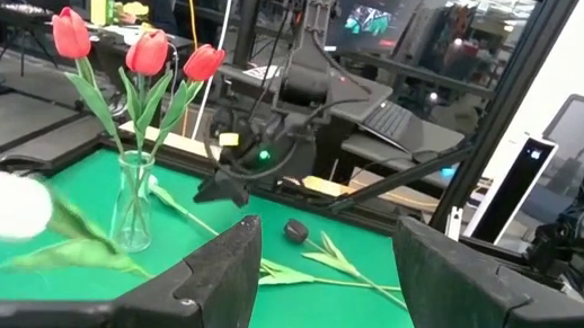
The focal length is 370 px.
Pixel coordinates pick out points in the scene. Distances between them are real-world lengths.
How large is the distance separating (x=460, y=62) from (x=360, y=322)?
3449mm

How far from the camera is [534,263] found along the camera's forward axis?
74.1 centimetres

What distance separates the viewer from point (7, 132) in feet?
7.323

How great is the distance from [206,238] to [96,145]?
342 mm

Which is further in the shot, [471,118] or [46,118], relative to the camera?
[471,118]

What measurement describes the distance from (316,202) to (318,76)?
1.100ft

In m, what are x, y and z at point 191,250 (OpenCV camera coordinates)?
(-0.157, 0.135, 0.562)

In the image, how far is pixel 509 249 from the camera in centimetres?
77.2

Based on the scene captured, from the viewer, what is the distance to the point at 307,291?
55.1cm

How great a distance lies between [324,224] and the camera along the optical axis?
0.725m

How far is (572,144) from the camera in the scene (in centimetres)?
220.8

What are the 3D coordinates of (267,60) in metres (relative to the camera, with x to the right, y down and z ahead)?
(-0.079, -0.337, 1.200)

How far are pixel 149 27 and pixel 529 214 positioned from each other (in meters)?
2.578

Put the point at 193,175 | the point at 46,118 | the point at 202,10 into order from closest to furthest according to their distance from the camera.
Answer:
the point at 193,175
the point at 46,118
the point at 202,10

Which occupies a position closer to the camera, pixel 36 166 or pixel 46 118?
pixel 36 166

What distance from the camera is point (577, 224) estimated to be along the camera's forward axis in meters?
0.646

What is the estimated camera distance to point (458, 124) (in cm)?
362.4

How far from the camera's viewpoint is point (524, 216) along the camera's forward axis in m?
2.076

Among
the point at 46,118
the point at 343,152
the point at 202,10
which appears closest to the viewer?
the point at 343,152

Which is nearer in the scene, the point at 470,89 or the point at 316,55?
the point at 316,55

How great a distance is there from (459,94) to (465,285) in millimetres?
3844

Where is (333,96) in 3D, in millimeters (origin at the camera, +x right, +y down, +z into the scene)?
(58, -95, 516)

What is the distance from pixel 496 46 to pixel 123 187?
3647 millimetres
